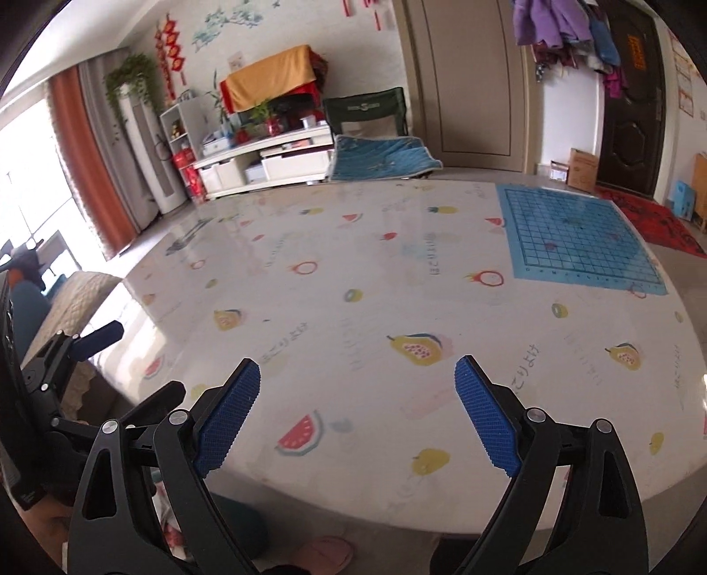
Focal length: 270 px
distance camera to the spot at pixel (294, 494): 198 millimeters
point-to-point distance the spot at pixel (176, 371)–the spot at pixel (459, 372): 391 millimeters
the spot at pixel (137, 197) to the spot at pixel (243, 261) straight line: 2922 millimeters
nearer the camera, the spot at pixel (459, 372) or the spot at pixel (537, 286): the spot at pixel (459, 372)
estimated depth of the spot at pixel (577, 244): 373 millimeters
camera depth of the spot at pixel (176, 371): 325 millimeters
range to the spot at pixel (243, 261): 502 millimeters
